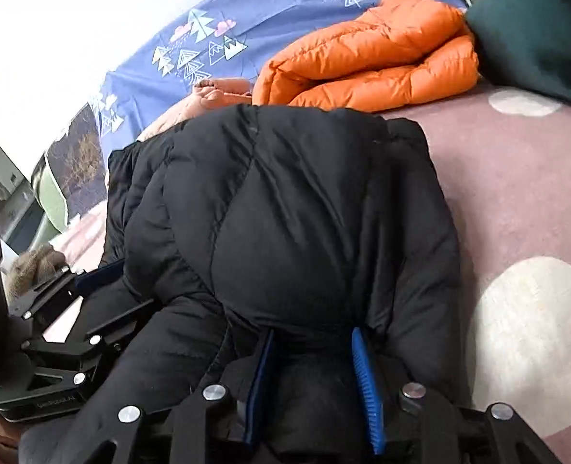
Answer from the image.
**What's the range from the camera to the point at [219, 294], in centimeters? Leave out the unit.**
11.4

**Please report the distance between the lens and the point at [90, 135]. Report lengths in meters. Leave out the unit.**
1.091

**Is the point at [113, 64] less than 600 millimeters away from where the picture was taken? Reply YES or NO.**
NO

